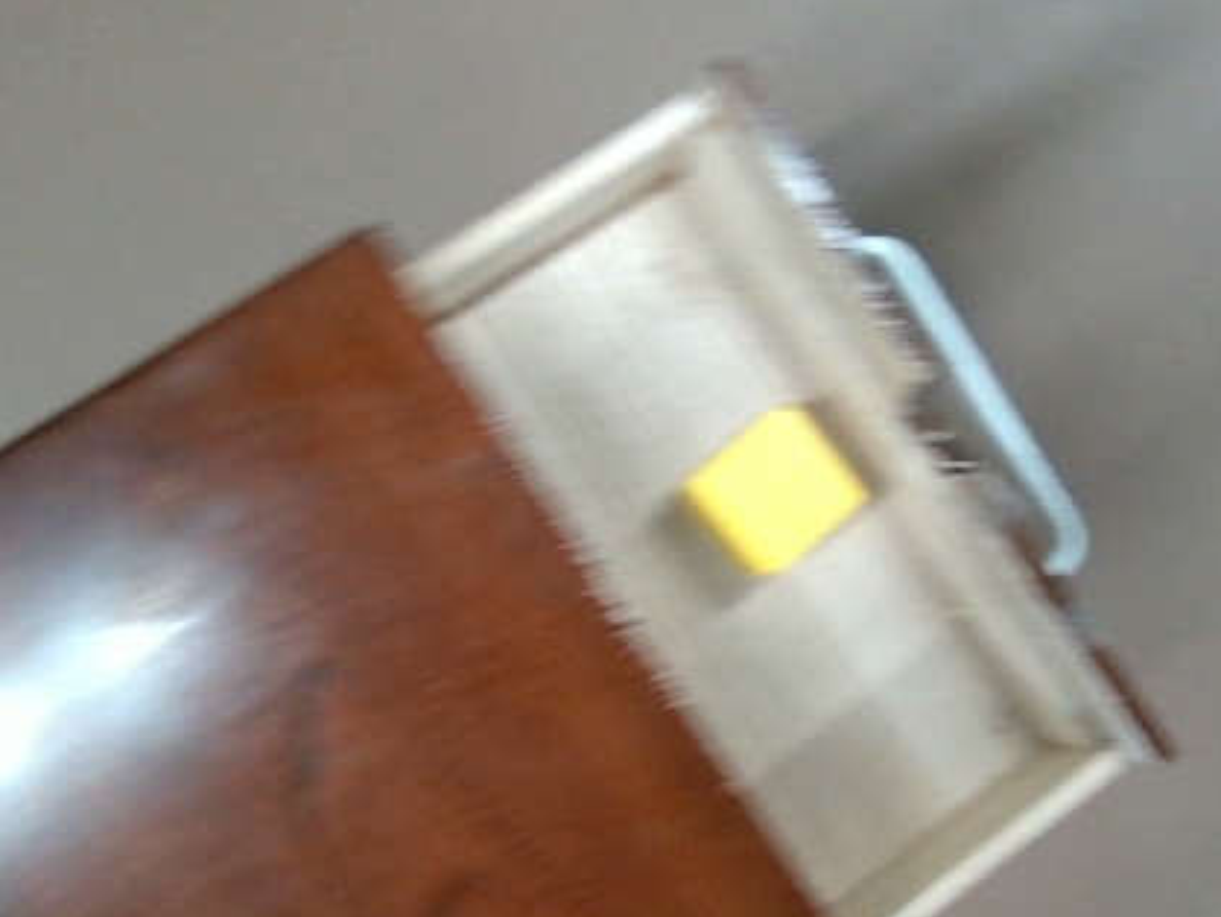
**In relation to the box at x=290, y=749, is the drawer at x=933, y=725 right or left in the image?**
right

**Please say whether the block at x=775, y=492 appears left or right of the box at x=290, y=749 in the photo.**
right

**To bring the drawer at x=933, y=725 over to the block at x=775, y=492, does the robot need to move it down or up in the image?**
up

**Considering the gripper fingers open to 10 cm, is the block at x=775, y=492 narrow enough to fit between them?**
yes

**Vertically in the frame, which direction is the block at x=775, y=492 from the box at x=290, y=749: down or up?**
up

